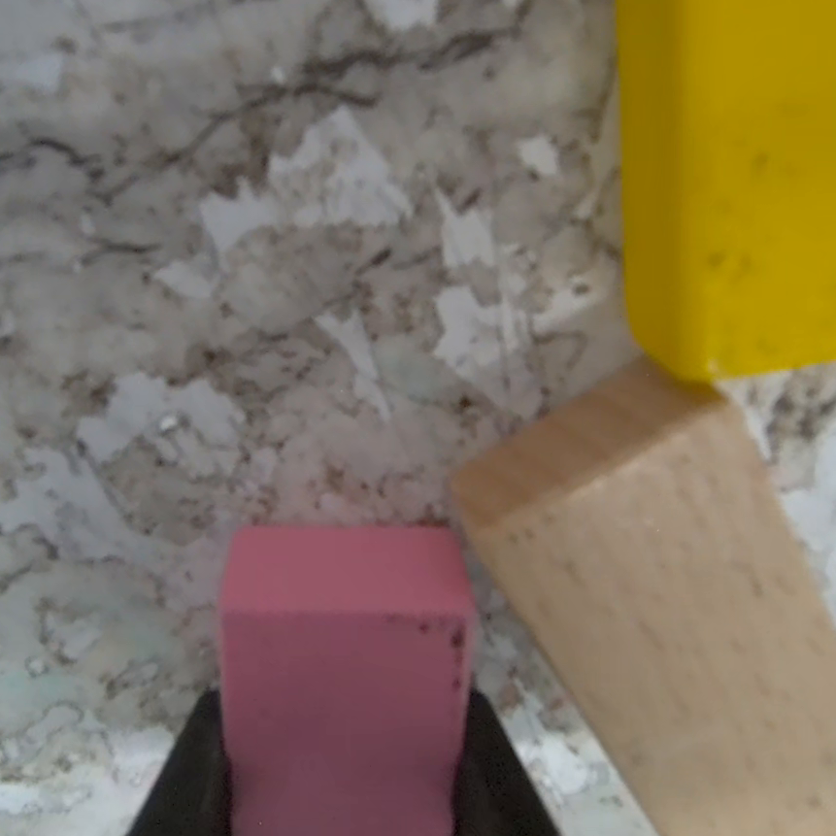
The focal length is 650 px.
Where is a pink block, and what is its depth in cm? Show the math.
Pixel: (316, 801)
Edges: (223, 723), (463, 723)
Size in pixels = 463 - 223 = 240 px
True size ≈ 2.6 cm
Distance from the camera = focal length · true size / size in pixels = 650 · 2.6 / 240 = 7.0 cm
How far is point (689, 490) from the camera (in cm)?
6.5
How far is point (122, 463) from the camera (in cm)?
8.2
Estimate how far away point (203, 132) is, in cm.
6.9
